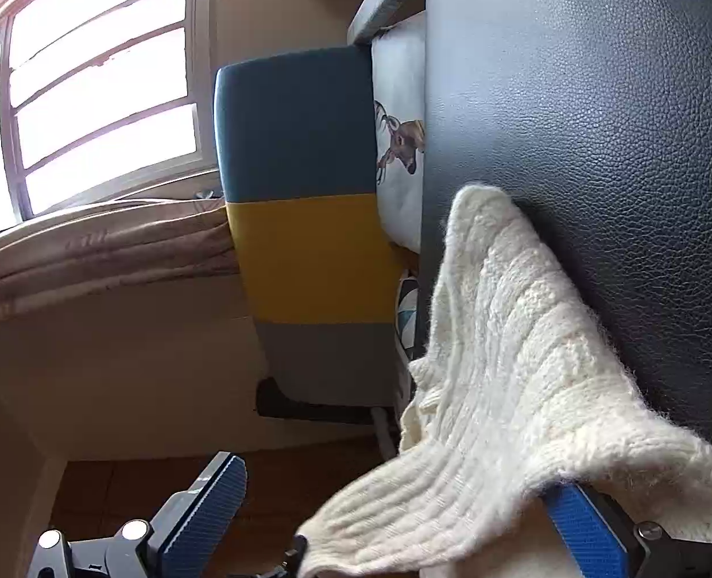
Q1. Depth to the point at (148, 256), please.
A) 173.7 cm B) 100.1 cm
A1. B

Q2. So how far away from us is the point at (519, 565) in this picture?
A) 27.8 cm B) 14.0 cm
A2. B

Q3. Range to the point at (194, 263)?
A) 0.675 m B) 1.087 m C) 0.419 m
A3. B

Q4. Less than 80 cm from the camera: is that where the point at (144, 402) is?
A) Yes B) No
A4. B

